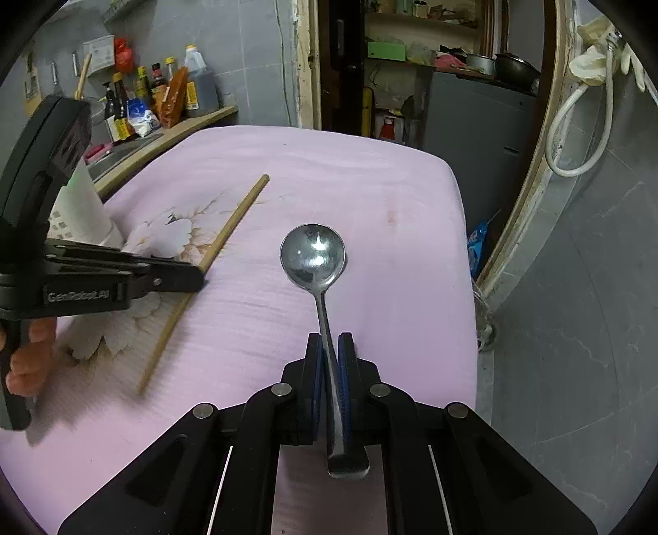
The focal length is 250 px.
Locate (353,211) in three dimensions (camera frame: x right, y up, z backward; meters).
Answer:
(0.023, 0.054, -0.211)

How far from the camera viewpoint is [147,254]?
0.184 metres

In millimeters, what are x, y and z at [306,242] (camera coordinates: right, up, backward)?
(-13, 21, -163)

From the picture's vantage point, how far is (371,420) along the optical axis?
6.9cm

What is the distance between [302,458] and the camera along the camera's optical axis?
92mm

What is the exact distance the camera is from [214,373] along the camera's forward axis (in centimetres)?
12.1

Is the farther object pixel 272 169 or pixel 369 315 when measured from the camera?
pixel 272 169

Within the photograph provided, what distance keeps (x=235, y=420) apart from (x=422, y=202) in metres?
0.227

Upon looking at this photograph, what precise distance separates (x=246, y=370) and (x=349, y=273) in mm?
87

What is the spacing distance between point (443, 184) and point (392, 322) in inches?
7.91

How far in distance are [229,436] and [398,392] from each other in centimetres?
5.7

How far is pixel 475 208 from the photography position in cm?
100.0

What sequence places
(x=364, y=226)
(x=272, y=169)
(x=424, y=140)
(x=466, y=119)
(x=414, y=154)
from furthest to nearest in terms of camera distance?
(x=424, y=140) > (x=466, y=119) > (x=414, y=154) > (x=272, y=169) > (x=364, y=226)

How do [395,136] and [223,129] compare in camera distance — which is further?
[395,136]

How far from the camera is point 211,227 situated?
0.675 ft

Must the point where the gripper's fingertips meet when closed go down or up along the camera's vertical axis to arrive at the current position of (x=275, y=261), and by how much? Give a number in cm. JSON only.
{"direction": "up", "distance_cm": 4.6}

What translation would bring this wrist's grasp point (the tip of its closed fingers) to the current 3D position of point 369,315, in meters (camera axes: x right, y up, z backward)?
(0.023, 0.013, -0.012)

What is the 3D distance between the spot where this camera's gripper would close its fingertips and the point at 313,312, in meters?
0.024

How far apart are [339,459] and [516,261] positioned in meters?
0.936

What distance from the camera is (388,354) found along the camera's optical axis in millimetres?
124

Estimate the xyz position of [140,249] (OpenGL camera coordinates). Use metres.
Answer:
(-0.175, 0.024, -0.191)

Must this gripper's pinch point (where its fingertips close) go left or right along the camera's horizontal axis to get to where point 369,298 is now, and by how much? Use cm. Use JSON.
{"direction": "right", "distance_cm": 2.4}

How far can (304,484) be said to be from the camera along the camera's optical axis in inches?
3.30

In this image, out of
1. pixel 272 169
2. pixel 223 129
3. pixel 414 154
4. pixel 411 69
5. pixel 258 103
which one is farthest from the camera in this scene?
pixel 411 69

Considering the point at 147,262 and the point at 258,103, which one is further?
the point at 258,103

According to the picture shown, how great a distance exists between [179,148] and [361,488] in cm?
50.9

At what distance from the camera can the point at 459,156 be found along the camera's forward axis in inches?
34.10
